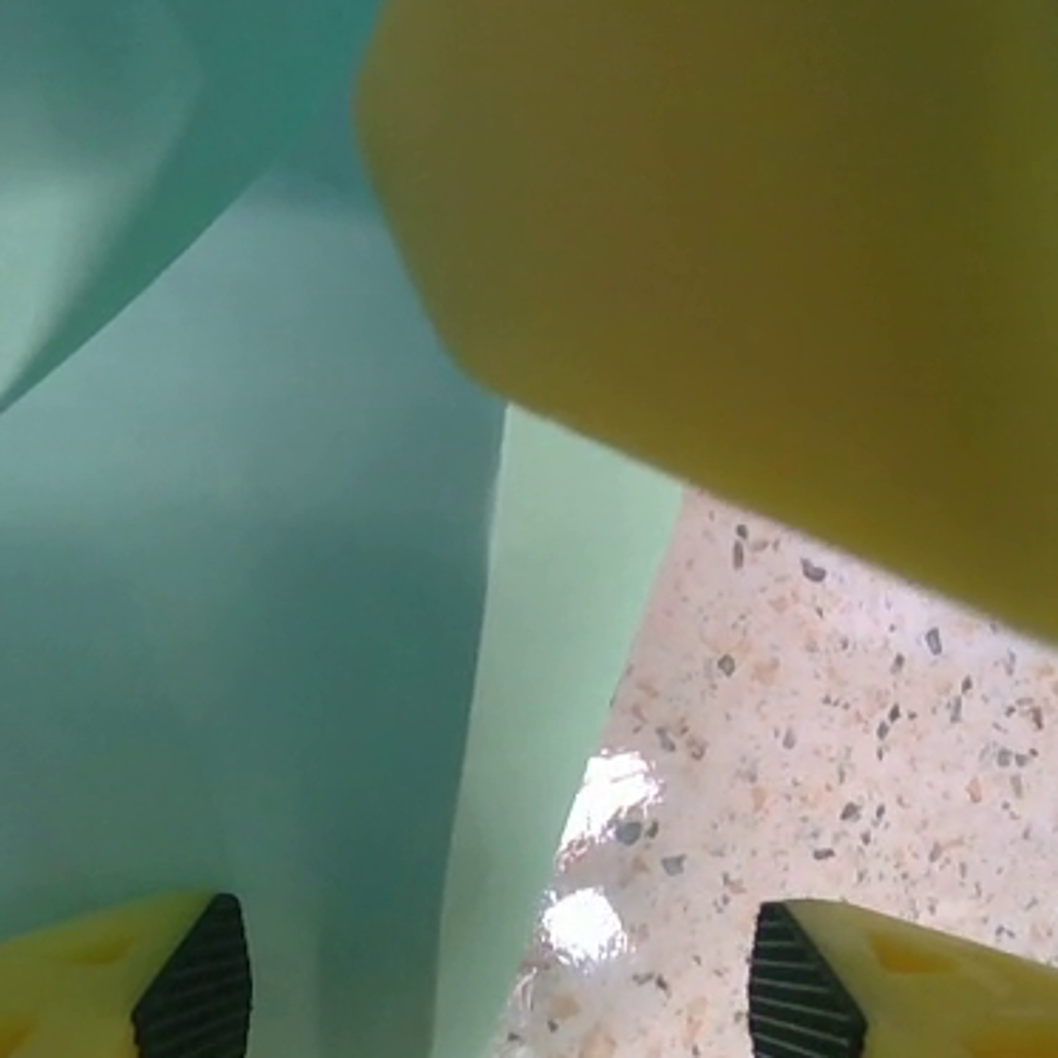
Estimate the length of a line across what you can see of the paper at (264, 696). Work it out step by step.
Real size ≈ 7.3 cm
Endpoints: (6, 412), (513, 971)
Size in pixels = sqrt((513 - 6)^2 + (971 - 412)^2) = 755 px
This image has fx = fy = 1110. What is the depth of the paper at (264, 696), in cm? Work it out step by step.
Depth = focal length * real size / size in pixels = 1110 * 7.3 / 755 = 10.7 cm
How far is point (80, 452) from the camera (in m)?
0.10
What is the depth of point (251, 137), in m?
0.10
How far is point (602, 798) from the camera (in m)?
0.12
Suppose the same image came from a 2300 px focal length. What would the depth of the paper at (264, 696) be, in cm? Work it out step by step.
Depth = focal length * real size / size in pixels = 2300 * 7.3 / 755 = 22.2 cm
